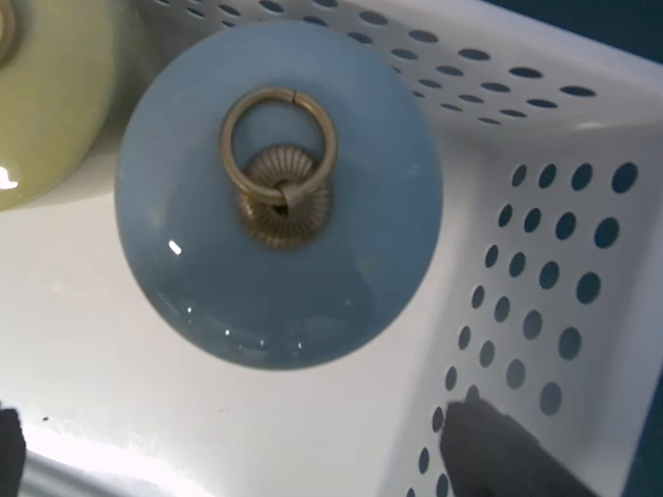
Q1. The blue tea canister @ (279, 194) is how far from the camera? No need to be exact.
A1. Approx. 9 cm

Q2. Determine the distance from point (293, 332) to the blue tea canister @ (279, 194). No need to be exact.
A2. Approx. 3 cm

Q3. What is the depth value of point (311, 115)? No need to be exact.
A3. Approx. 9 cm

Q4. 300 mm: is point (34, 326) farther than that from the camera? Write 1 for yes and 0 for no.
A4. 0

